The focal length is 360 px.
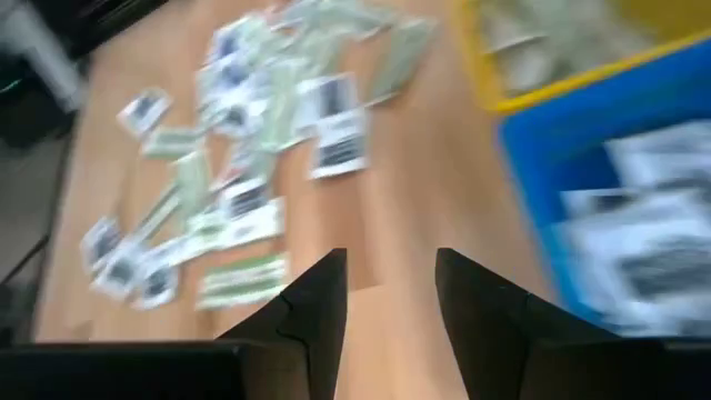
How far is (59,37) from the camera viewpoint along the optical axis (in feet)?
1.688

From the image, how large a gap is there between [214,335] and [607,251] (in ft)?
0.899

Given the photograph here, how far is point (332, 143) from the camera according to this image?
0.291 meters

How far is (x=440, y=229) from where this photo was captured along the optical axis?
0.236 meters

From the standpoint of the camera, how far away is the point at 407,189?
25.5 cm

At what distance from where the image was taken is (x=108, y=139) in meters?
0.445

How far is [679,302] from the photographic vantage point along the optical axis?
16.4 centimetres

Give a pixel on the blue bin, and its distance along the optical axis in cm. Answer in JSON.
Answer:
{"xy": [622, 222], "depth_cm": 18.5}

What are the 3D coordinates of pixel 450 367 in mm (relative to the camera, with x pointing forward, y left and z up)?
(207, -51, -97)

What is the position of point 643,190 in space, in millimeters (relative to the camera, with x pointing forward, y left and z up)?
(184, -146, 5)

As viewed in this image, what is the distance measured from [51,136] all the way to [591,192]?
0.664 meters

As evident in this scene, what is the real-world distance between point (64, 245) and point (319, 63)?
1.183 feet

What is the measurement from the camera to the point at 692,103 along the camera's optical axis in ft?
0.561

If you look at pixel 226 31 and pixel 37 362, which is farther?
pixel 226 31

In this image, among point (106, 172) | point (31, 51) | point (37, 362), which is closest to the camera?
point (37, 362)

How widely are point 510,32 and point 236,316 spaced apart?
0.917 feet

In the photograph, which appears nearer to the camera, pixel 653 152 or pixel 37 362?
pixel 37 362

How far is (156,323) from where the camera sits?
0.312 meters
